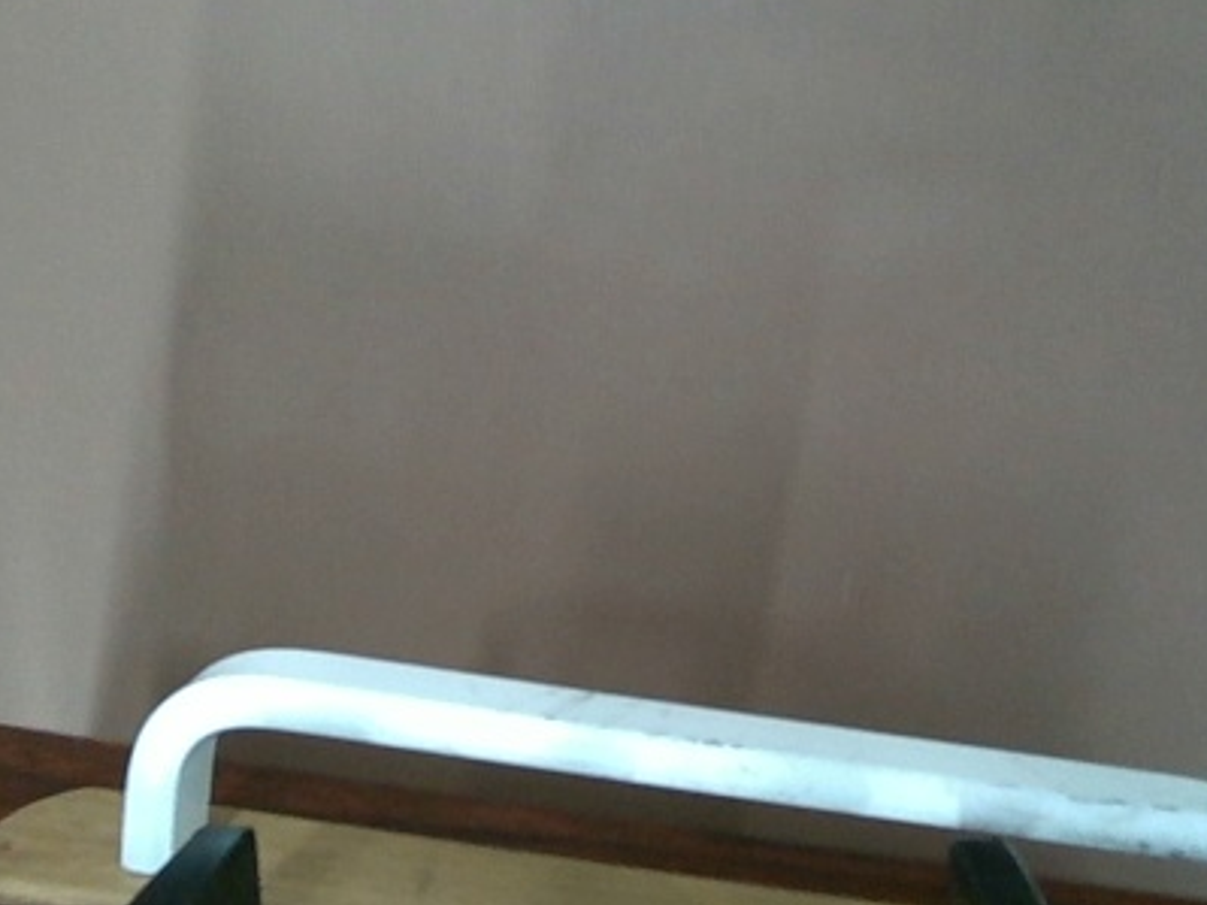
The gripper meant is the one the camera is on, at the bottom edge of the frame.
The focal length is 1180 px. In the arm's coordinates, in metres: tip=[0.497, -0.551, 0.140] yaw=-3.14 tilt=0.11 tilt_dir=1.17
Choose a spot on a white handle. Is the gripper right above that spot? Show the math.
White handle: pixel (727, 764)
Going straight down, the gripper lands at: (661, 585)
Gap right in the picture ≈ 0.018 m
Gap up in the picture ≈ 0.022 m (measured in the arm's xy plane; from this camera angle, the point appears below the landing spot)
Picture right, in the arm's axes = (cos(yaw), sin(yaw)) = (cos(-3.14), sin(-3.14)) = (-1.000, -0.002)
Picture up, in the arm's axes = (-sin(yaw), cos(yaw)) = (0.002, -1.000)
Move = gap right × picture right + gap up × picture up = 0.018 × (-1.000, -0.002) + 0.022 × (0.002, -1.000) = (-0.018, -0.022) m
Target = tip + move = (0.497, -0.551) + (-0.018, -0.022) = (0.479, -0.573) m
Distance to move = √((-0.018)² + (-0.022)²) = 0.028 m
Lined up (within 0.02 m)? 0.028 ≥ 0.02, so no
